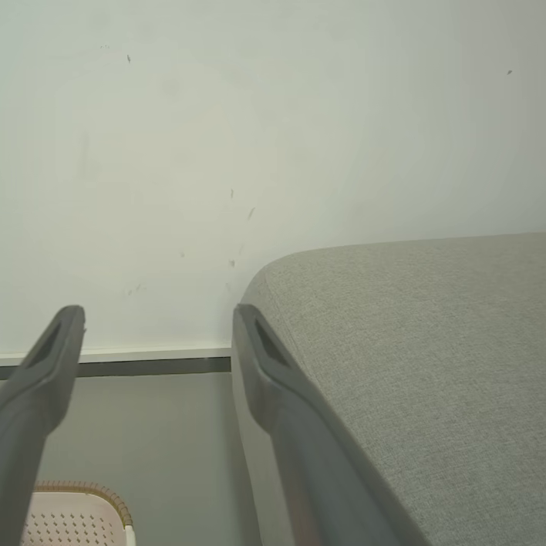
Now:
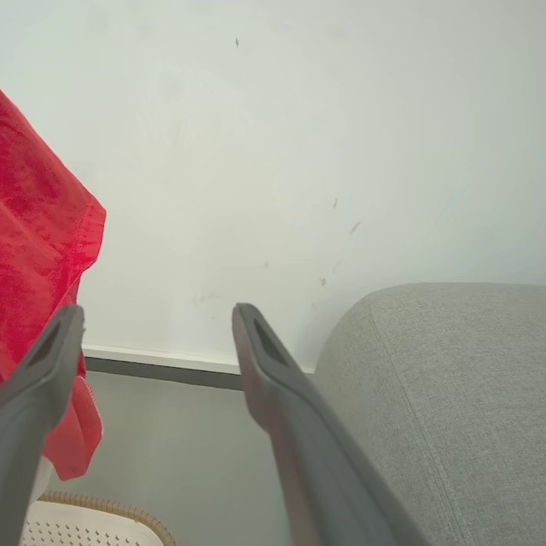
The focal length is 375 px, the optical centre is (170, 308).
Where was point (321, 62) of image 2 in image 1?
[201, 74]
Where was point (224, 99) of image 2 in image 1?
[123, 109]
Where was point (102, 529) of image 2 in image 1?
[58, 510]
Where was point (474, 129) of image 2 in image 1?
[331, 121]
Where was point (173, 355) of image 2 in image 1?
[109, 349]
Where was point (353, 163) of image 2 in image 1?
[240, 157]
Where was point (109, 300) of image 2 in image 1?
[40, 305]
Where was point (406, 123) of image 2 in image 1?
[277, 120]
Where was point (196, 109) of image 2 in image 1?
[99, 119]
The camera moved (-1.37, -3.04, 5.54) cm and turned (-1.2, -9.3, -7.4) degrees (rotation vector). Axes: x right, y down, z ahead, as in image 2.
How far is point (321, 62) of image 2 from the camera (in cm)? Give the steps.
Same point in image 1: (201, 74)
Lens distortion: too large to triangulate
Depth by eye ≈ 45.4 cm
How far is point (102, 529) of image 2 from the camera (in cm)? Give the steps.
Same point in image 1: (58, 510)
Lens distortion: small
Corrected for the turn = (58, 510) rotated by (1.2, 9.3, 7.4) degrees = (99, 481)
Shift in y = 481 - 529 = -48 px
Pixels from centre = 481 - 308 = 173 px
Depth = (focal length × move down - pixels from centre × move ahead) / shift = (375 × (-3.04) - 173 × 5.54) / (-48) = (-1140 - 958.42) / (-48) = -2098.42 / (-48) = 43.7 cm
